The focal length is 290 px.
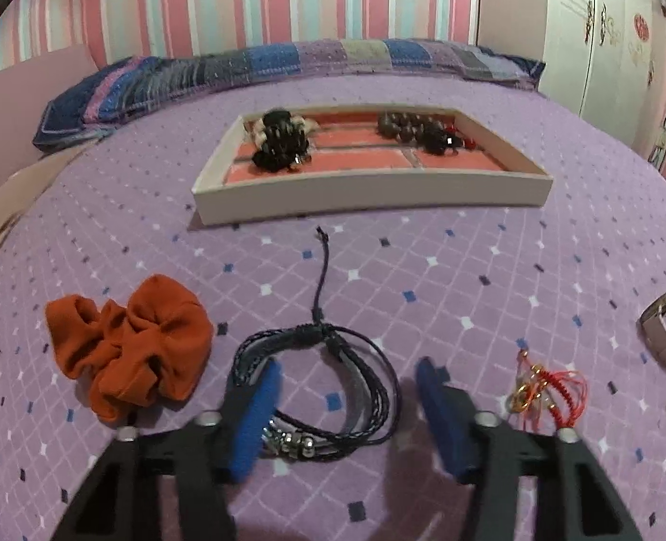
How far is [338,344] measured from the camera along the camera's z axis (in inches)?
5.37

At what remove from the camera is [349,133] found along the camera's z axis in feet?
1.215

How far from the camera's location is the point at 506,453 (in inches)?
2.05

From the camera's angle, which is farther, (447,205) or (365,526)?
(447,205)

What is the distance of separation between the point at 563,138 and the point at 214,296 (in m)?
0.722

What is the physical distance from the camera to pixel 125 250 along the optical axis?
0.216 meters

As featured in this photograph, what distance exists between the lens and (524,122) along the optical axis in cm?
49.6

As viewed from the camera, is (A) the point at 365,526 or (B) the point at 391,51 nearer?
(A) the point at 365,526

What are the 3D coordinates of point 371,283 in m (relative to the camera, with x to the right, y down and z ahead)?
(0.023, 0.008, 0.175)

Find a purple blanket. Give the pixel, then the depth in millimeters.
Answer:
(442, 278), 175 millimeters

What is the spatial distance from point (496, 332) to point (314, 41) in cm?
113.3

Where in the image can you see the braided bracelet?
[346, 392]

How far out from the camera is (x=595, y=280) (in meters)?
0.165

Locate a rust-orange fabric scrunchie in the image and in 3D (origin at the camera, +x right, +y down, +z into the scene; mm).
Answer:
(131, 349), at (-84, 31, 98)

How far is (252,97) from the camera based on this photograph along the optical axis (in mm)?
655

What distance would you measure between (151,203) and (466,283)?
315mm

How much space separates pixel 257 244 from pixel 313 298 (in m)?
0.068

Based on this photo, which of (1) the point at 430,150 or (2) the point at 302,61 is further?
(2) the point at 302,61

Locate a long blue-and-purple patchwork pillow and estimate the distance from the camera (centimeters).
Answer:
[298,63], 81.2 centimeters

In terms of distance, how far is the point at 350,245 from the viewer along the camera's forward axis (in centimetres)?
20.2

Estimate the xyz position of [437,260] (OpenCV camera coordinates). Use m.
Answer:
(0.069, -0.007, 0.187)
